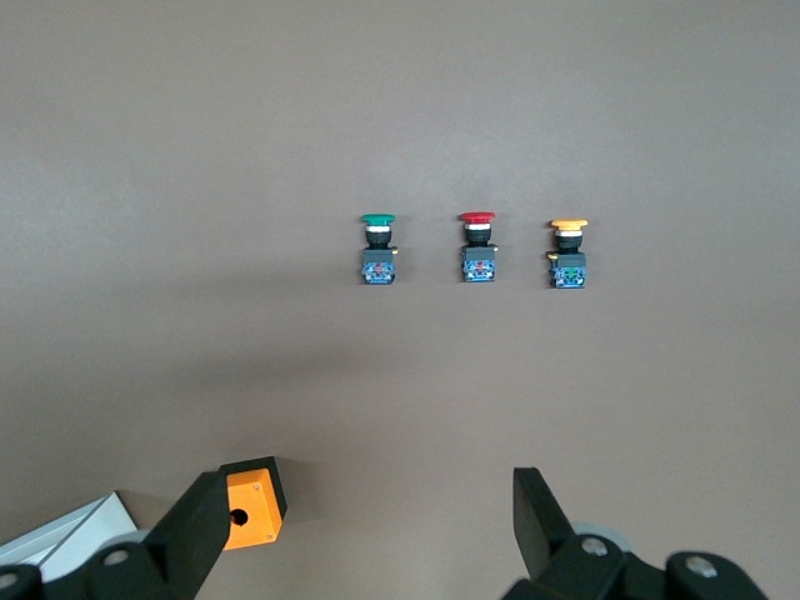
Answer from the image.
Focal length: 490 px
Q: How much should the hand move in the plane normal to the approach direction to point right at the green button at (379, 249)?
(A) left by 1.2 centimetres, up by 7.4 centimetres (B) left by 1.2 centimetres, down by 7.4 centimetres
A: (A) left by 1.2 centimetres, up by 7.4 centimetres
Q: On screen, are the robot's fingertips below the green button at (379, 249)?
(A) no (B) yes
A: (B) yes
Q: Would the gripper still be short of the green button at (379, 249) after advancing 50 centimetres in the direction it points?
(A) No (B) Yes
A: (A) No
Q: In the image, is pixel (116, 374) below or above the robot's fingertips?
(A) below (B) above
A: (B) above
